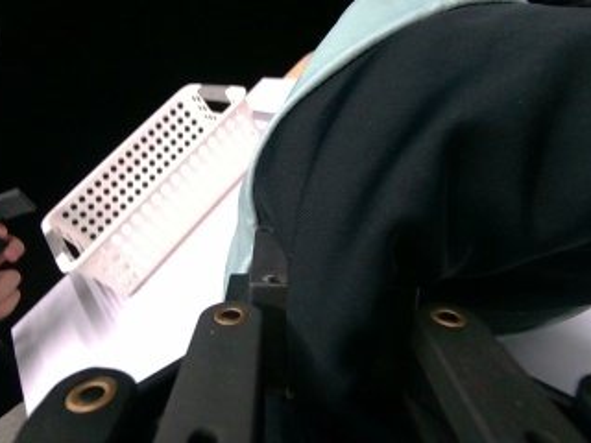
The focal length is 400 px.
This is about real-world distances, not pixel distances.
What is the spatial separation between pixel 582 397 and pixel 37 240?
4.324ft

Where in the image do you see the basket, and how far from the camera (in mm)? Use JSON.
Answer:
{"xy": [161, 185], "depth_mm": 398}

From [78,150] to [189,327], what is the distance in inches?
38.65

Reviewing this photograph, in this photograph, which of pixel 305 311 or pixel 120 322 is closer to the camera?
pixel 305 311

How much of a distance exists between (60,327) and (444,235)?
503 mm

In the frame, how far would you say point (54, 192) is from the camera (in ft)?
3.64

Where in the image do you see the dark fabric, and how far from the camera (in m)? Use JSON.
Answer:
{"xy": [455, 185], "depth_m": 0.070}

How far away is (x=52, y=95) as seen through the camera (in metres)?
1.04

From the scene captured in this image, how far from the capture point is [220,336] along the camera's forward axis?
0.214 ft

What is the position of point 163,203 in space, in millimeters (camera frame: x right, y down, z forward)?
(-137, -18, 407)

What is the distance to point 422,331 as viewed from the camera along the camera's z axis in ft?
0.23

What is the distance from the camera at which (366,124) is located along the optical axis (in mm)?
72

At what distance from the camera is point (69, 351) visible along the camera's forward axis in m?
0.41

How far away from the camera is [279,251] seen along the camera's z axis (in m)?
0.09

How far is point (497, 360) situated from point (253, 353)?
0.04 m

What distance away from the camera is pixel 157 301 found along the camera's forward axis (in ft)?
1.29

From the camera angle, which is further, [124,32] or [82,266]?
[124,32]

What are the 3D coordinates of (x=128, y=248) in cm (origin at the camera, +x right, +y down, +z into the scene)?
(-17.0, 2.7, 39.8)

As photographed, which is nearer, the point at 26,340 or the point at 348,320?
the point at 348,320
